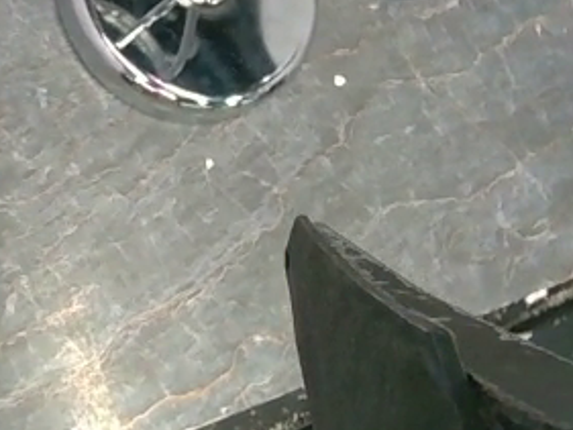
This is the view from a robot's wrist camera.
**Seen from the camera, which is farther off, the spot at [39, 398] or the spot at [245, 210]?**
the spot at [245, 210]

**Which of these two is further from the camera: the spot at [518, 310], the spot at [569, 422]?**
the spot at [518, 310]

**Estimate depth: the spot at [259, 157]. I need it in millimeters.**
480mm

**If I'm looking through this camera, how far away is the spot at [45, 170] in millimeters?**
420mm

